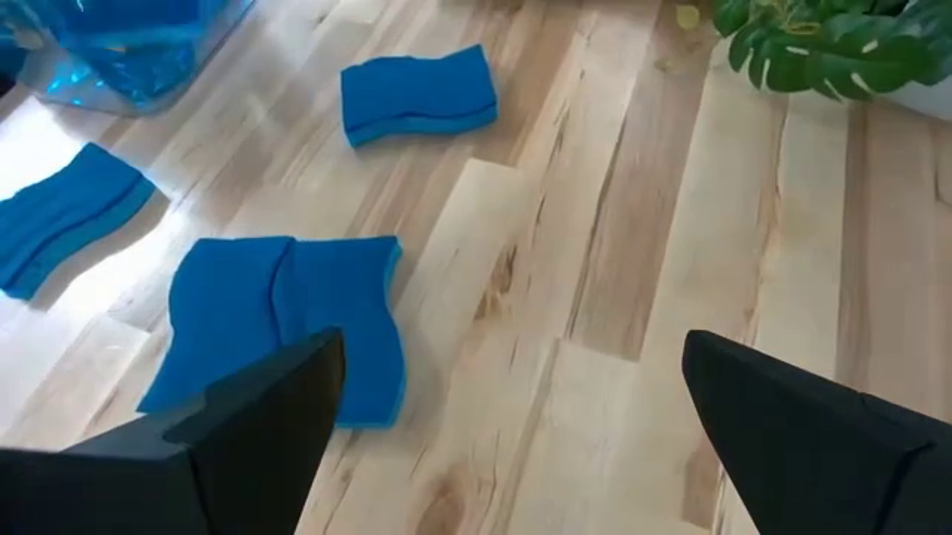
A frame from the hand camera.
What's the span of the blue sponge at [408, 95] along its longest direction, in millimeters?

105 mm

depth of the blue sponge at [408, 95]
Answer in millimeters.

331 mm

